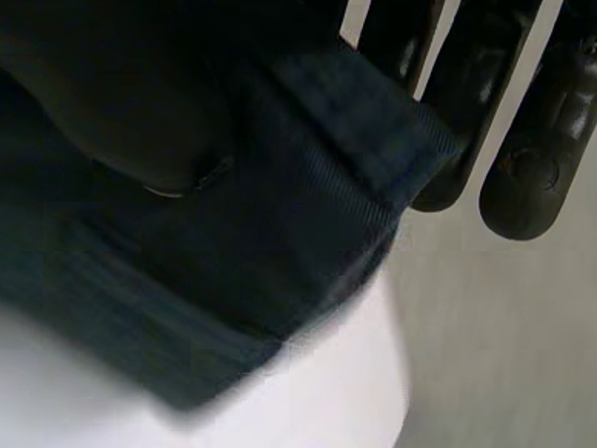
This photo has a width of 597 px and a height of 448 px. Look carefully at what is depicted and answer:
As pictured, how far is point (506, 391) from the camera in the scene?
2.126 ft

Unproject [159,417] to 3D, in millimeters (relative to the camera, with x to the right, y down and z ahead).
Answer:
(-72, 101, 319)

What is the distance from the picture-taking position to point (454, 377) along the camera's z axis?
26.39 inches

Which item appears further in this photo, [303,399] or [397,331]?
[397,331]

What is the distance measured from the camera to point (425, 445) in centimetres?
70.5

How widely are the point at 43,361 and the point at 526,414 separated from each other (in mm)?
543

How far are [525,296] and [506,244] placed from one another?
0.058m

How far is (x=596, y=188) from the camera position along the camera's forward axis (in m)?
0.563

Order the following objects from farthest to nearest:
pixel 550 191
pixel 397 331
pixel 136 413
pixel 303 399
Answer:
1. pixel 397 331
2. pixel 303 399
3. pixel 136 413
4. pixel 550 191

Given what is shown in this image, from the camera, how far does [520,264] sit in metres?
0.610

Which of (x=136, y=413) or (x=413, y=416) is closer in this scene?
(x=136, y=413)

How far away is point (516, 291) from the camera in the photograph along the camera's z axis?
0.619m

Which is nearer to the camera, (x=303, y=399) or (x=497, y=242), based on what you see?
(x=303, y=399)

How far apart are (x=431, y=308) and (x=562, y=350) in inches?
5.55

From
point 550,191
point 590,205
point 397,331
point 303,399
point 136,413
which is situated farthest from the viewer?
point 397,331

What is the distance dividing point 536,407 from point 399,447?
0.173 meters

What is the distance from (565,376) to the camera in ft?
2.024

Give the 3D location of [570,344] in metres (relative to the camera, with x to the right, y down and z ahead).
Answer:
(0.279, 0.124, 0.608)

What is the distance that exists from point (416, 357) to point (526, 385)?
0.123m

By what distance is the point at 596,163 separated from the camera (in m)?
0.558

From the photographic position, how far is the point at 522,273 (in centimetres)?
61.1

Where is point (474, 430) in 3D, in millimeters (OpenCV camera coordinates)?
(199, 233, 674)
